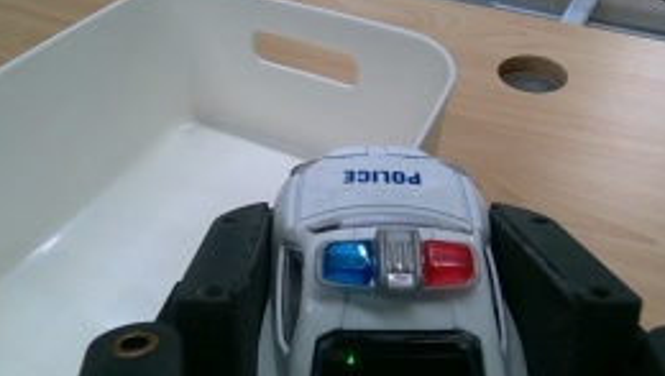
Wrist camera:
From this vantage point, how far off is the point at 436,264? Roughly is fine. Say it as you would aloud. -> seven centimetres
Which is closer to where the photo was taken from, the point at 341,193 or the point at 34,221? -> the point at 341,193
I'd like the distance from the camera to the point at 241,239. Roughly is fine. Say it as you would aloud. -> eight centimetres
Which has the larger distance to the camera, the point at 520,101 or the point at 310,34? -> the point at 520,101
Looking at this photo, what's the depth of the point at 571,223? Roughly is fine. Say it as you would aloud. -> thirty-one centimetres
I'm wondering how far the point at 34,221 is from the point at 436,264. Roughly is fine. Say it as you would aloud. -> twenty-nine centimetres
